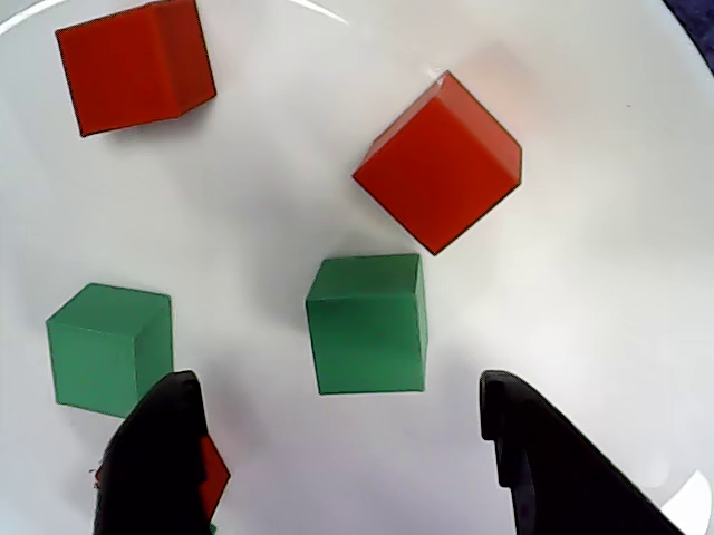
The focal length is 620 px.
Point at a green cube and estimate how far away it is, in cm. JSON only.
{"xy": [365, 300], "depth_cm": 10.8}
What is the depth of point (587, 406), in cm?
13.1
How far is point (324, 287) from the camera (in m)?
0.114
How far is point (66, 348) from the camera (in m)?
0.112
